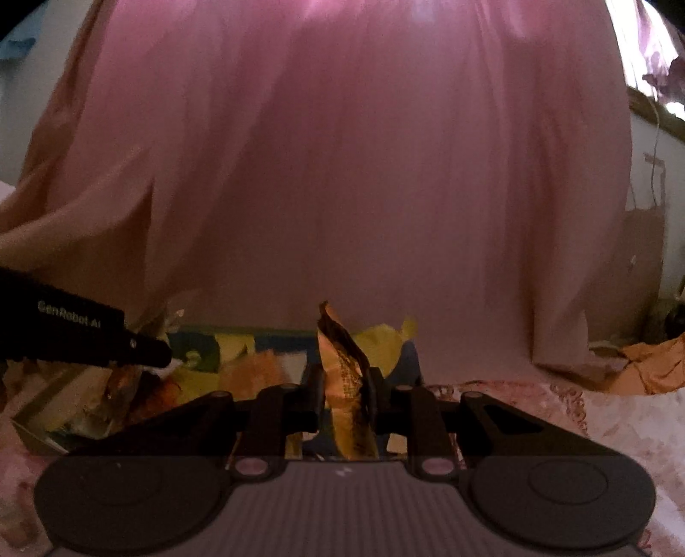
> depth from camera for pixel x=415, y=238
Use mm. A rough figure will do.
409
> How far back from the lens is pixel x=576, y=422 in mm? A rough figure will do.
253
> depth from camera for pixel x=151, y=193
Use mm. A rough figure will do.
329
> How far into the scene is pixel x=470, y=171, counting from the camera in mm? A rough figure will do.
387
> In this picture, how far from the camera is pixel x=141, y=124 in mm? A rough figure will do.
348
